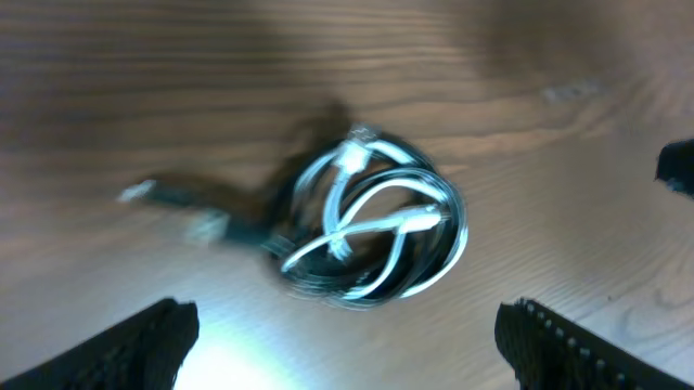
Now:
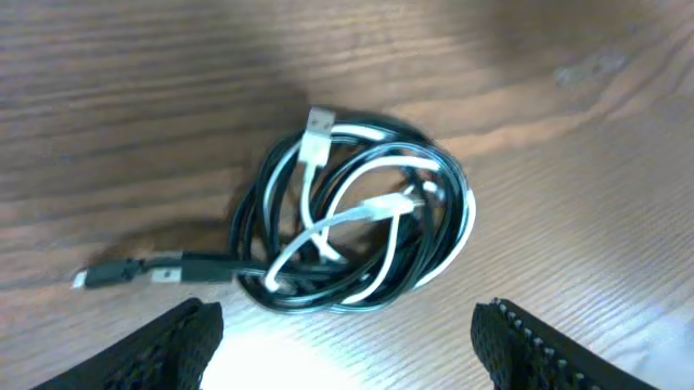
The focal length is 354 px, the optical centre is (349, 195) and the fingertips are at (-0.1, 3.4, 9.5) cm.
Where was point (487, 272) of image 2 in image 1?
[469, 258]
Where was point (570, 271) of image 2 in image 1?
[537, 263]
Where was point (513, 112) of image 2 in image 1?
[506, 121]
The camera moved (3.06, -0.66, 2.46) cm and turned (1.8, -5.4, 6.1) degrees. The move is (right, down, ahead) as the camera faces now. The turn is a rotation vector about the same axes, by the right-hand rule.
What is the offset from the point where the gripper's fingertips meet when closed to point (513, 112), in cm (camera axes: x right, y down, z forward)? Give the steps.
Match in image 1: (506, 121)
Lens distortion: small
With the camera's turn undone = (506, 121) rotated by (-1.8, 5.4, -6.1) degrees = (538, 111)
Shift in x = 538 - 513 = 25 px
Pixels from centre = 538 - 349 = 189 px
Depth = (focal length * move right - pixels from centre * move ahead) / shift = (354 * 3.06 - 189 * 2.46) / 25 = (1083.24 - 464.94) / 25 = 618.3 / 25 = 24.7 cm
Right of the camera: about 11.5 cm
Down from the camera: about -5.9 cm
Offset = (right, down, depth) - fingertips = (11.5, -5.9, 24.7) - (-0.1, 3.4, 9.5) = (11.6, -9.3, 15.2) cm
Between the fingers? no
